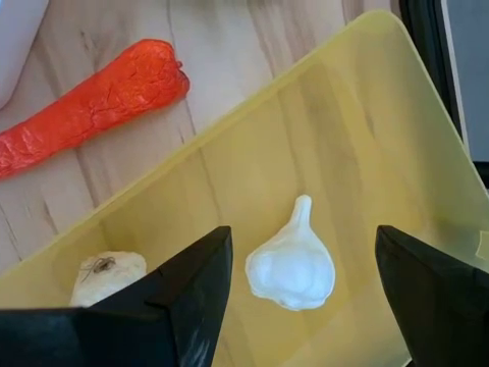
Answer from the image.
(1) From the camera's angle, does the white garlic head right if it's pushed away from the carrot?
Solution: yes
(2) To come at the carrot from its side facing away from the gripper, should you approach it from its right or left, in the camera's view?
Solution: left
